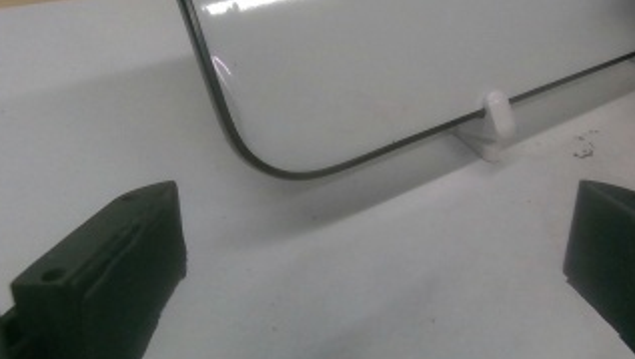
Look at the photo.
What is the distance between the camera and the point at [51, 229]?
0.189 meters

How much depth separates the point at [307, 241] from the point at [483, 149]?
0.032 meters

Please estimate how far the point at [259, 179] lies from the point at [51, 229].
0.091 meters

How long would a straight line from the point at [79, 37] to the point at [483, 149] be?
0.266 meters

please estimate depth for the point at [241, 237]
0.187 meters

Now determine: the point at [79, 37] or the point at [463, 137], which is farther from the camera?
the point at [79, 37]

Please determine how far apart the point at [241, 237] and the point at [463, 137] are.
0.125 meters

